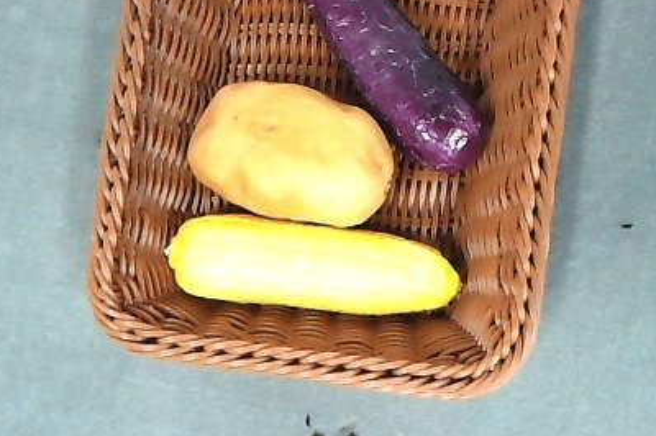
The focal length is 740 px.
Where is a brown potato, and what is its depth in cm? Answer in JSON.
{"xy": [292, 153], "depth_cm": 30.9}
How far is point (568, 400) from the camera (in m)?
0.37
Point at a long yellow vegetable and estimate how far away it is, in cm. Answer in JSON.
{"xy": [310, 263], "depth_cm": 32.5}
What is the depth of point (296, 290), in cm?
32.7
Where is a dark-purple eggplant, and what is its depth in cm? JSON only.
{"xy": [382, 45], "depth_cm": 32.9}
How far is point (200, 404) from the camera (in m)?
0.38
